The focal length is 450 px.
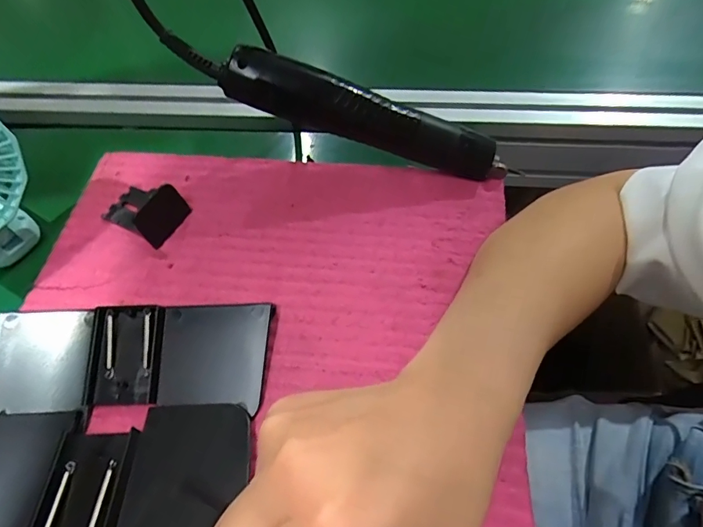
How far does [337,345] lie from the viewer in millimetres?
276

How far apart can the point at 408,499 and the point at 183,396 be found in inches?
6.59

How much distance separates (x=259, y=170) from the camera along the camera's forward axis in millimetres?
347

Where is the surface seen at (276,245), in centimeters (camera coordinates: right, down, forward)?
(-5.3, -1.2, 31.5)

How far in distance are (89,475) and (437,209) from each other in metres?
0.264

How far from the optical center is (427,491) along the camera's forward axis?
0.140 meters

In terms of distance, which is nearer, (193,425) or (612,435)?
(193,425)

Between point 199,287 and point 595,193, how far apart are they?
0.275m

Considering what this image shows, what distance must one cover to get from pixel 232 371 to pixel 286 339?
37mm

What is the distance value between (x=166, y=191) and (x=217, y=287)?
7.7 centimetres

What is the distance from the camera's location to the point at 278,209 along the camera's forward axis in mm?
330

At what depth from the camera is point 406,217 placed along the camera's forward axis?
0.322 meters

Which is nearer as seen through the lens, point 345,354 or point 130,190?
point 345,354

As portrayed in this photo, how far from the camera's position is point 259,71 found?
29.5 centimetres

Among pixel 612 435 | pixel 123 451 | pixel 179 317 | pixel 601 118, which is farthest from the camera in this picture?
pixel 612 435

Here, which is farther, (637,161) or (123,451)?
(637,161)

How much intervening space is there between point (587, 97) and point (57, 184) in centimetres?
44.0

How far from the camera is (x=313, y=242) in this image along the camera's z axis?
1.031 feet

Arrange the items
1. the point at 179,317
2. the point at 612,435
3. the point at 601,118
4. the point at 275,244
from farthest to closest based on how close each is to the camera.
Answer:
the point at 612,435
the point at 601,118
the point at 275,244
the point at 179,317

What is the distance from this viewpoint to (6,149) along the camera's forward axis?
28.3 cm

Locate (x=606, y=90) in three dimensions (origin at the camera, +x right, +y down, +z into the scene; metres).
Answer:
(0.217, -0.147, 0.382)

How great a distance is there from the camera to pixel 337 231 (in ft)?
1.045

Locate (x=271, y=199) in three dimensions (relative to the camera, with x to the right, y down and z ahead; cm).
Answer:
(-5.9, -4.7, 33.4)
